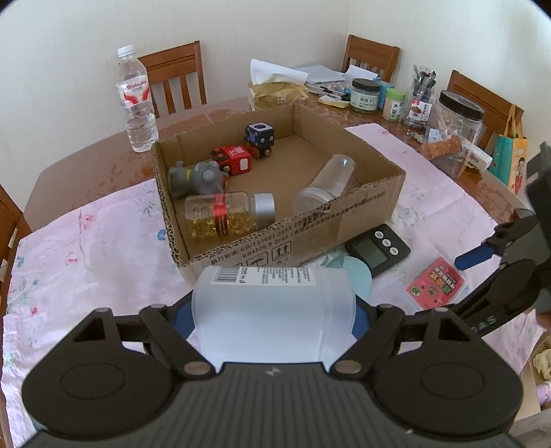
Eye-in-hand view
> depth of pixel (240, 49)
Approximately 1066 millimeters.
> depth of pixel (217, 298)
Approximately 113 millimeters.
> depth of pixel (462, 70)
Approximately 730 millimeters.
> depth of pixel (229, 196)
Approximately 256 millimeters.
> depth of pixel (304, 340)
Approximately 112 millimeters.
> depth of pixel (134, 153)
Approximately 456 millimeters.
